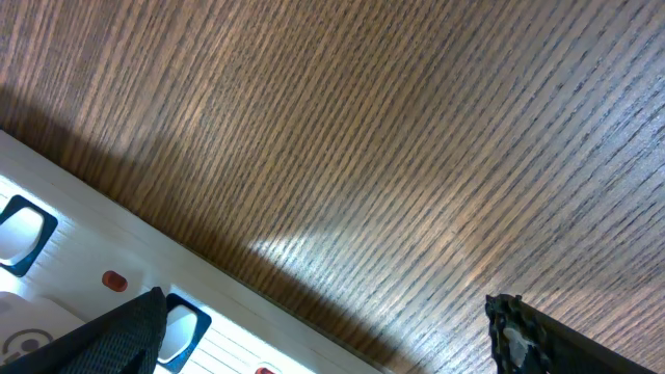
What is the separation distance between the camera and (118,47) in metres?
0.106

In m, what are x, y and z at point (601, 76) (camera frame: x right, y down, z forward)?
(0.071, -0.029, 0.087)

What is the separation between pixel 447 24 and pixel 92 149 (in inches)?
4.69

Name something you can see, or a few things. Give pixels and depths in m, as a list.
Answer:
- switch (186, 327): 0.101 m

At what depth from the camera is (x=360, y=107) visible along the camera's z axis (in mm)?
98

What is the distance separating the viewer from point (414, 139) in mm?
98

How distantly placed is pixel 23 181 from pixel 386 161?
10.6 cm

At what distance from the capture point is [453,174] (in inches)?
3.90

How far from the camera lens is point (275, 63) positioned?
9.9cm

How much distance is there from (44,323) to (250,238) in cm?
5.9

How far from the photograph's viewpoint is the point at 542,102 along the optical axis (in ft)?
0.297

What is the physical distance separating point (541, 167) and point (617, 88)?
0.026 meters

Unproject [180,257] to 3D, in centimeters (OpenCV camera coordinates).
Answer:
(-4.9, 2.3, 11.1)

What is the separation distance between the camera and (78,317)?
9.7 cm

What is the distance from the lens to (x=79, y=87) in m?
0.110
